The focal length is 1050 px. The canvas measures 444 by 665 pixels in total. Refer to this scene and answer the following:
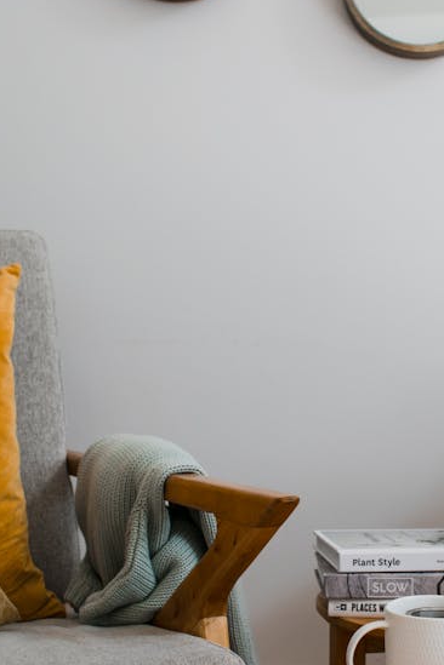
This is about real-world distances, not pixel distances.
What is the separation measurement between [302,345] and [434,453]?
0.26 meters

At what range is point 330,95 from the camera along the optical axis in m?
1.57

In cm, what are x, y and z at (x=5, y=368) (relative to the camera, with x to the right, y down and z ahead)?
(-25, 4, 126)

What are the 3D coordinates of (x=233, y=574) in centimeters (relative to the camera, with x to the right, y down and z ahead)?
(1, 22, 93)

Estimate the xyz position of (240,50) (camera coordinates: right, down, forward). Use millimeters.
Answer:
(30, -414, 1589)

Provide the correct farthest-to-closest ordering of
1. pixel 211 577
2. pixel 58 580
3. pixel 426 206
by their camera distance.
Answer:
1. pixel 426 206
2. pixel 58 580
3. pixel 211 577

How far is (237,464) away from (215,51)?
61cm

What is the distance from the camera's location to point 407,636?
80 centimetres

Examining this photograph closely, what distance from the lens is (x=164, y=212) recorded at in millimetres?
1607

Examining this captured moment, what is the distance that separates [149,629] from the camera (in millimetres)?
1005

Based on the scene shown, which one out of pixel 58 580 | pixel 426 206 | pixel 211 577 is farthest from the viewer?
pixel 426 206

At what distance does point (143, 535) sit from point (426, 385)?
0.65 m

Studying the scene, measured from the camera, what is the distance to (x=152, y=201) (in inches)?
63.4

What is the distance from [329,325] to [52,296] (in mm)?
407

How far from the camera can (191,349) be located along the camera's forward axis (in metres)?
1.60

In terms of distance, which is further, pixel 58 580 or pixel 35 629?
pixel 58 580

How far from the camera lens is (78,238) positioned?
1.63 m

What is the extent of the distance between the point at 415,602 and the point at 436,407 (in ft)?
2.38

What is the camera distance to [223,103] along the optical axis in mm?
1597

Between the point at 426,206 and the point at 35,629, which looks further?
the point at 426,206

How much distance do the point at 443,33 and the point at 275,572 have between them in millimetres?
826

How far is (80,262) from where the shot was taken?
1.62 metres
